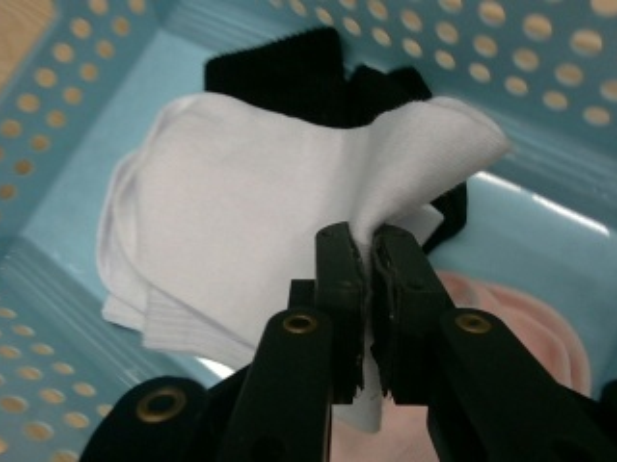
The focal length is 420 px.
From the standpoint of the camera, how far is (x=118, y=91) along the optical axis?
23.9 centimetres

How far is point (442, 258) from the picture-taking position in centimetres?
16.9

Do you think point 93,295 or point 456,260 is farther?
point 93,295

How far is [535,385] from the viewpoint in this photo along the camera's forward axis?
0.055m

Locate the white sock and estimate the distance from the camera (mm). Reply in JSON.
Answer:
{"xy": [245, 220], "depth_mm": 168}

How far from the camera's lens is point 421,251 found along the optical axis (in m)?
0.091

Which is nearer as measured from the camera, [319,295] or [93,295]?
[319,295]

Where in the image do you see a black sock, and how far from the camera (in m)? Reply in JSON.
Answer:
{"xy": [321, 79], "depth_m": 0.185}

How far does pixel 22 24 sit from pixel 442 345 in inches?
13.68

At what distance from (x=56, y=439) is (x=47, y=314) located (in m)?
0.091

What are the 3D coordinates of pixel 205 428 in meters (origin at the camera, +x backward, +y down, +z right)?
(-0.056, 0.026, -0.014)

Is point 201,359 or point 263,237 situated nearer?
point 263,237

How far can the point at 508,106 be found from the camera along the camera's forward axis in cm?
16.9

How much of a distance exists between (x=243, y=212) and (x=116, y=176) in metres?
0.079

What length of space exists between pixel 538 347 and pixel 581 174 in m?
0.071

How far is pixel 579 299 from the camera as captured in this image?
15.2 cm

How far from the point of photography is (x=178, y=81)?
232 mm

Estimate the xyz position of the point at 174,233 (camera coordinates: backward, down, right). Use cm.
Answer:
(-17.5, 0.1, -5.5)

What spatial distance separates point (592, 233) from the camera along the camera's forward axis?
6.13 inches
